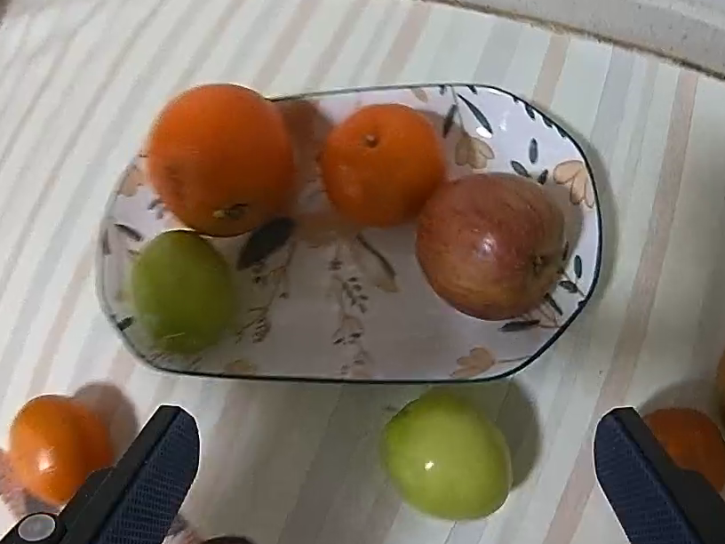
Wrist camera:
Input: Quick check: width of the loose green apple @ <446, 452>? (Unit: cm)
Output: approximately 5.1 cm
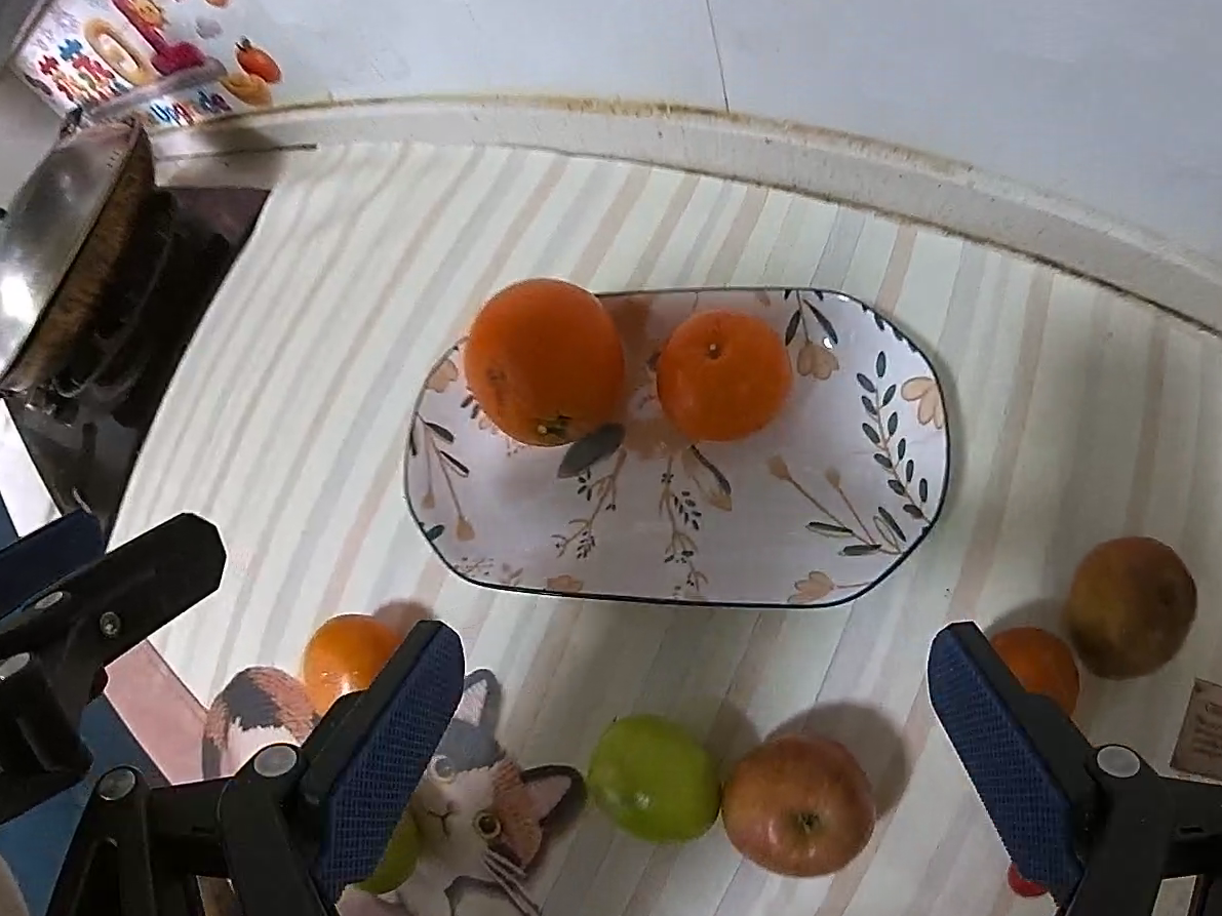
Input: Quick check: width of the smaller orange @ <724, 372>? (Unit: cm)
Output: approximately 6.1 cm
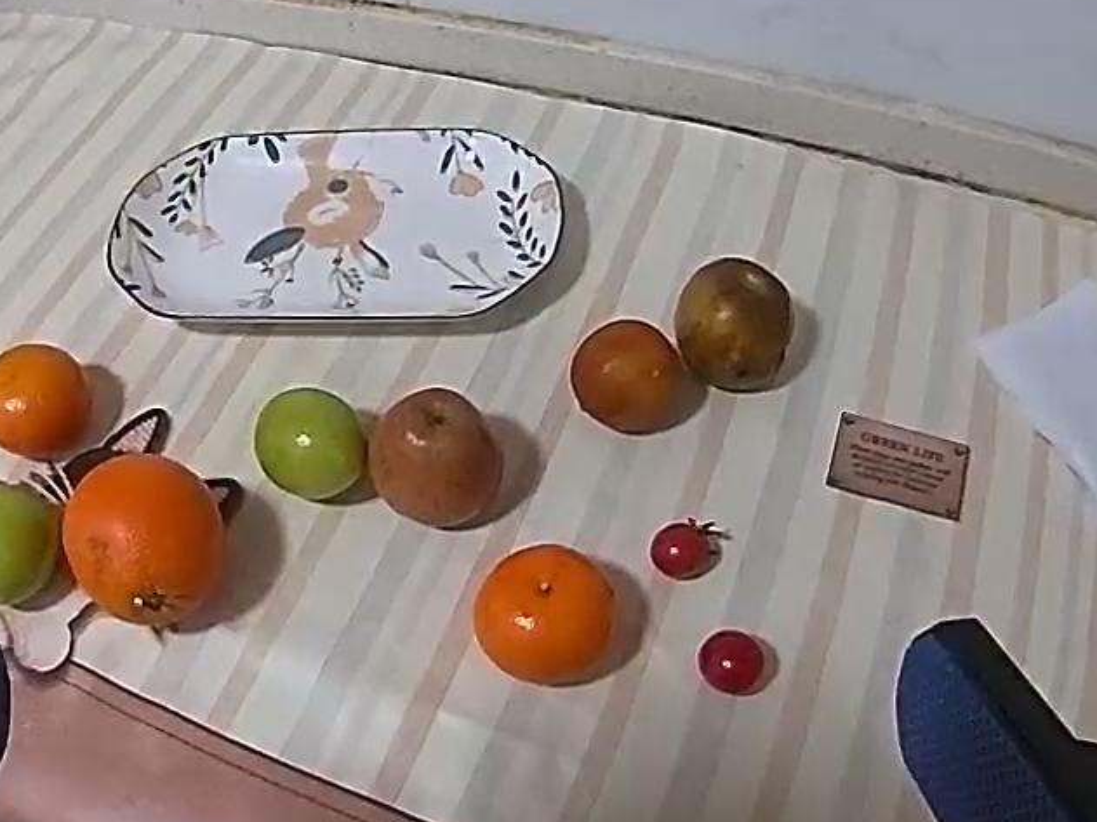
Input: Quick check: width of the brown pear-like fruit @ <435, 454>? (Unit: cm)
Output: approximately 6.4 cm
